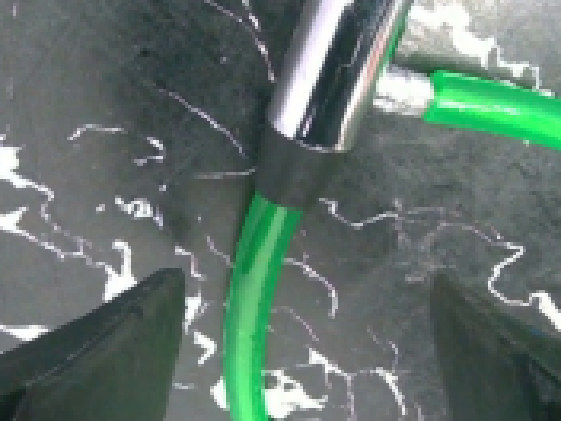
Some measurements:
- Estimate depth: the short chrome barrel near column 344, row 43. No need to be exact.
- I'd estimate 0.11m.
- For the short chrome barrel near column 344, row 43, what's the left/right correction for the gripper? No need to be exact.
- Roughly 0.01m right.
